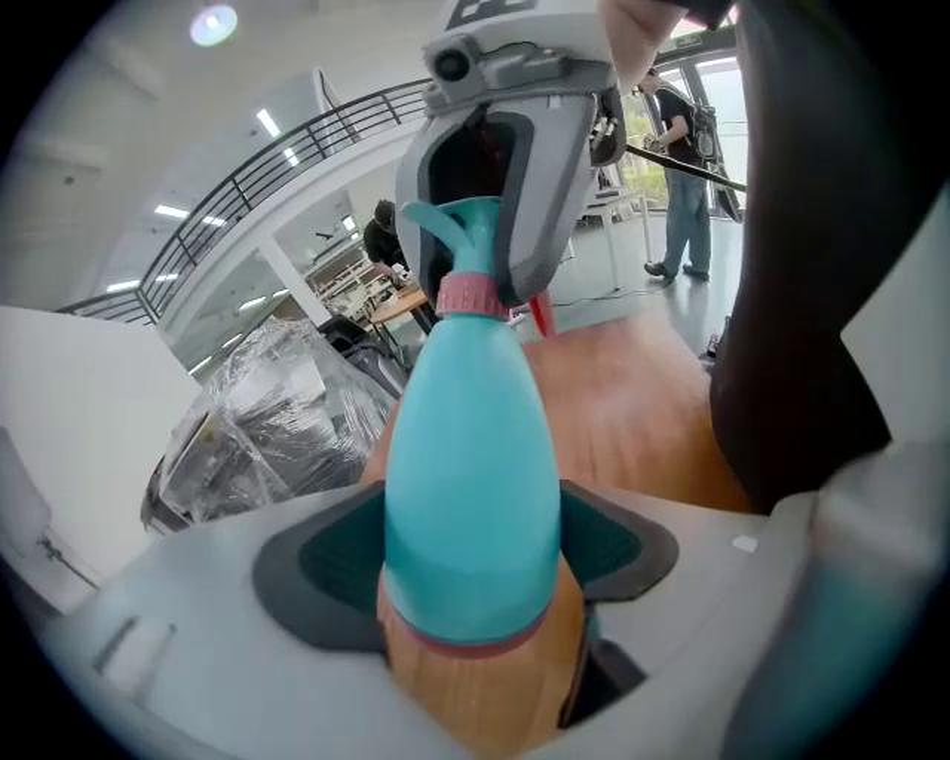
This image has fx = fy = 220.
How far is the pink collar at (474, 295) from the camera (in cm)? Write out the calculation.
True size ≈ 2.1 cm
Endpoints: (438, 292), (498, 297)
Size in the image = √((498 − 438)² + (297 − 292)²) = 60 px
Distance = focal length × true size / size in the image = 220 × 2.1 / 60 = 7.7 cm
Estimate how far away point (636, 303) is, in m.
1.55
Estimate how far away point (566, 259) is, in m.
2.83
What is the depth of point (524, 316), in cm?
211.9
